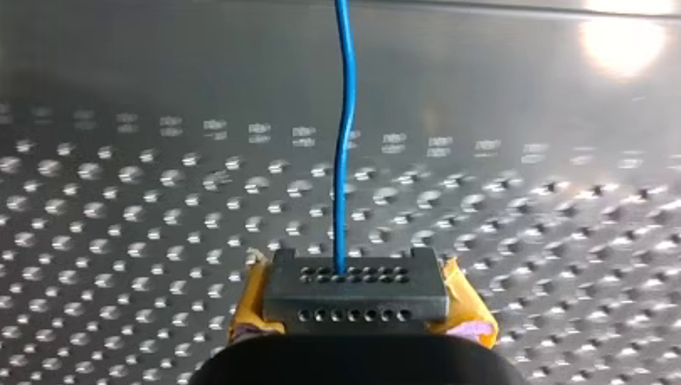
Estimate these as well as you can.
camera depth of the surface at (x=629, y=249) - 9 inches
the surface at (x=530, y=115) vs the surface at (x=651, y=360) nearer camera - the surface at (x=530, y=115)
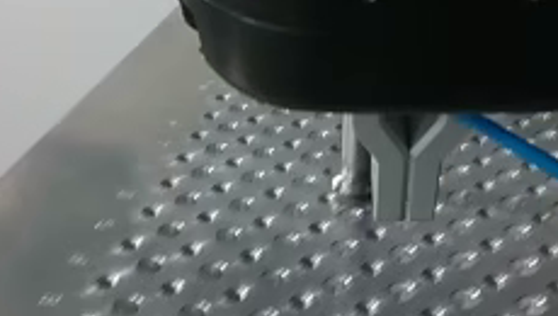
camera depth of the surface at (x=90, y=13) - 52 inches
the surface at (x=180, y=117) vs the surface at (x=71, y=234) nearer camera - the surface at (x=71, y=234)
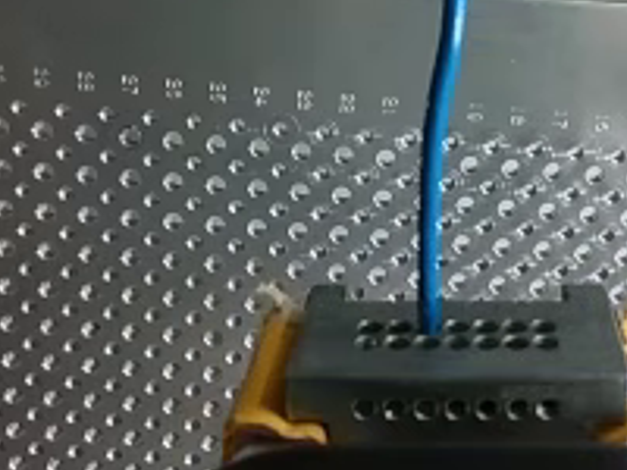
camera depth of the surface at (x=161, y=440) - 20 inches
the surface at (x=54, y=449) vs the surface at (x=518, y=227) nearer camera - the surface at (x=518, y=227)
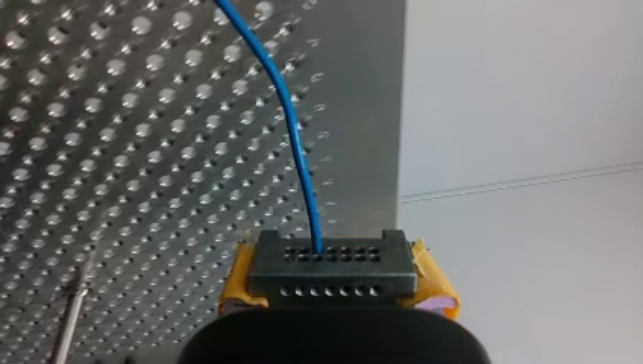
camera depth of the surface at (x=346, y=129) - 11 inches
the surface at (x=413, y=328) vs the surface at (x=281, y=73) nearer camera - the surface at (x=413, y=328)
